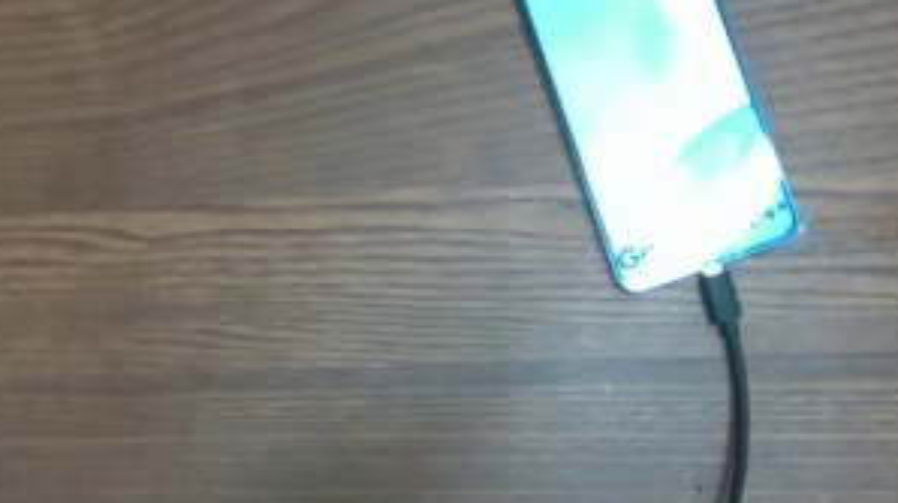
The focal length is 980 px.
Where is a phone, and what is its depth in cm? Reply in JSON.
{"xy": [664, 124], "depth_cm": 39.2}
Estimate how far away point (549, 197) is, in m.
0.40
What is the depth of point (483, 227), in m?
0.41
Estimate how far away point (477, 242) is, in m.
0.41
